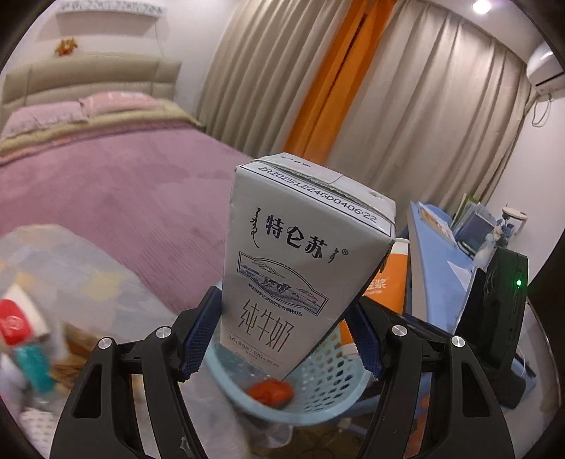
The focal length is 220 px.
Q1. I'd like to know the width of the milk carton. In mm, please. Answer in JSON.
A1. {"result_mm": 53}

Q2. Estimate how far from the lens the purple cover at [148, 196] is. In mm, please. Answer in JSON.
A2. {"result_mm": 655}

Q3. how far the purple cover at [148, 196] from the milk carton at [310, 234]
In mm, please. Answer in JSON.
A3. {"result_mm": 774}

